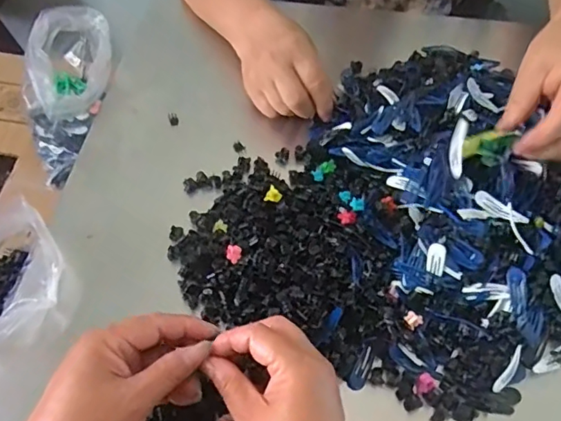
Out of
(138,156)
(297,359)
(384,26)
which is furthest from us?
(384,26)

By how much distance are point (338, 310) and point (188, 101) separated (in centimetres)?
28.4

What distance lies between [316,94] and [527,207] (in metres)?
0.218

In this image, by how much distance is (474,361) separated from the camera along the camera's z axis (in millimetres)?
407

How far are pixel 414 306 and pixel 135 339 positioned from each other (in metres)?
0.218

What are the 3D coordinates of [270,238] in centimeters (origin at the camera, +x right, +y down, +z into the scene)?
(-0.9, 2.5, 45.7)

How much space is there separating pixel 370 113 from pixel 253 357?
293 mm

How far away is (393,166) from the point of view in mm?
512

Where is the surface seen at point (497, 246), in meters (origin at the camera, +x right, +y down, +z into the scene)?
(0.178, 0.030, 0.438)

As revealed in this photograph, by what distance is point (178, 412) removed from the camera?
370 millimetres

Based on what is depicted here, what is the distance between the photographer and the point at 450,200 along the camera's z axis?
1.512ft

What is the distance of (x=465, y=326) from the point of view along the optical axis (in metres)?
0.418

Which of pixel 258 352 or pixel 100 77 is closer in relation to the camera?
pixel 258 352

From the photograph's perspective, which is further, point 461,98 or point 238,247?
point 461,98

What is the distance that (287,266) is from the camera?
43.1cm

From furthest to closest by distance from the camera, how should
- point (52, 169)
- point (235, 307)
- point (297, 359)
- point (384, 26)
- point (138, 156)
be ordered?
point (384, 26) → point (52, 169) → point (138, 156) → point (235, 307) → point (297, 359)

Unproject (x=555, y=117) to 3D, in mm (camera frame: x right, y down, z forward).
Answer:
(215, -72, 425)

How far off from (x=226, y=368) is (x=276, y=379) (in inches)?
1.60

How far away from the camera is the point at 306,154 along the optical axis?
535mm

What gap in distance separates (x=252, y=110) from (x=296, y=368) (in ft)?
1.094

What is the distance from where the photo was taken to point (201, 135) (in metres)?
0.561

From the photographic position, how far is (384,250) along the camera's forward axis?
0.460 meters

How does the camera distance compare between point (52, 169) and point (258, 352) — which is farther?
point (52, 169)
